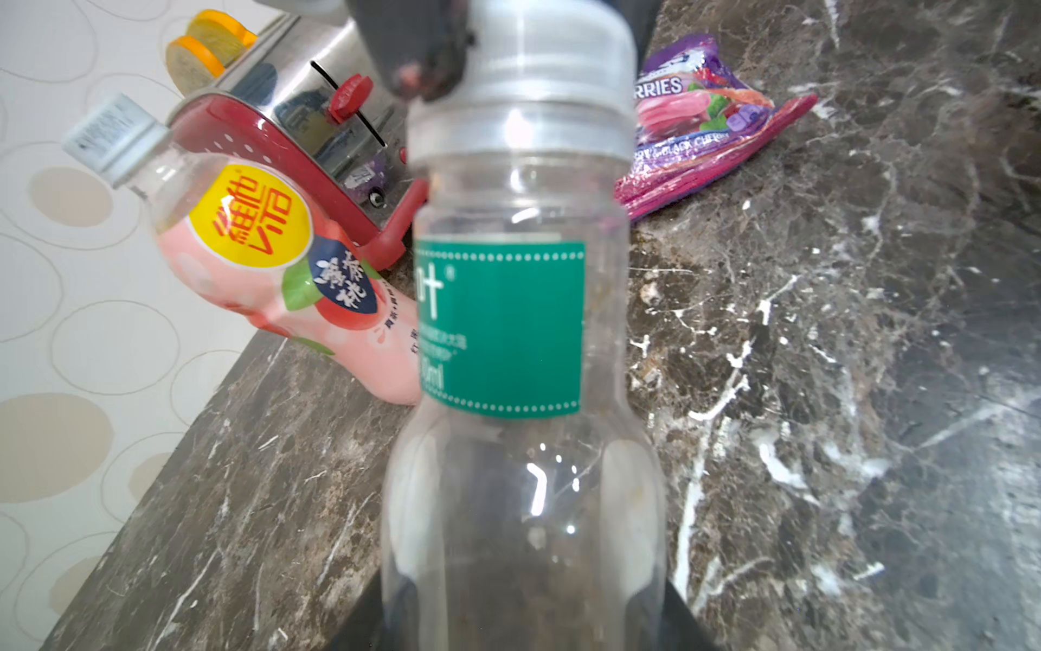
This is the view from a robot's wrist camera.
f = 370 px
I'm wondering whether the green label near column 500, row 297 is less wide than 6.9 centimeters. Yes or no?
Yes.
Compute the depth of the yellow-red label near column 251, row 215 in camera coordinates. No need to be exact. Tell me briefly.
It's roughly 16 centimeters from the lens.
